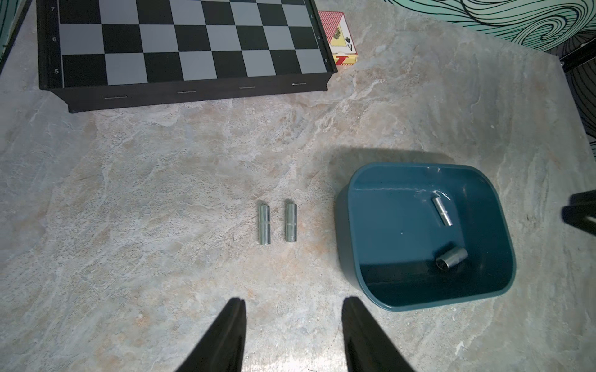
How far ahead of your fingertips is the thin socket at (437, 200), counting only the way the gripper faces in centimeters? A rough figure will do. Return JSON.
Answer: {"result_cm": 23}
Sideways, where's the thin socket at (437, 200) compared to the fingertips in centimeters? A rough figure will do. Return JSON. Use signs: + is left.
Answer: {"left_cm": -23}
